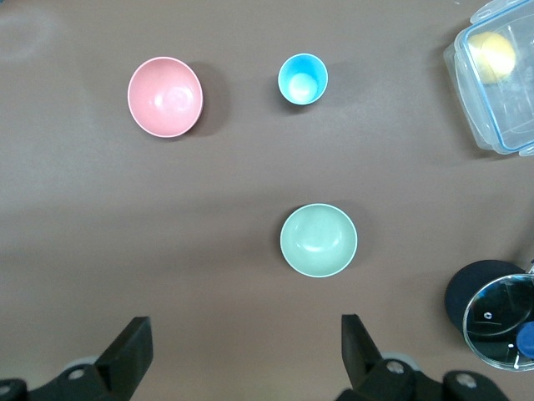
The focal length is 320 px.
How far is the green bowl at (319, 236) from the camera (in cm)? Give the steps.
True size ≈ 14.1 cm
Edge pixels: (280, 240), (357, 240)
Size in the image = 357 - 280 = 77 px
Distance from the camera = focal length × true size / size in the image = 320 × 14.1 / 77 = 58.6 cm
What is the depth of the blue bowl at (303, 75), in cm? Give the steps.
True size ≈ 8.6 cm
Edge pixels: (302, 53), (302, 104)
Size in the image = 104 - 53 = 51 px
Distance from the camera = focal length × true size / size in the image = 320 × 8.6 / 51 = 54.0 cm
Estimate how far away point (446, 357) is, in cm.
63.4
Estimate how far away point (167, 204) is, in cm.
64.4
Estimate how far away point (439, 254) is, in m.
0.60
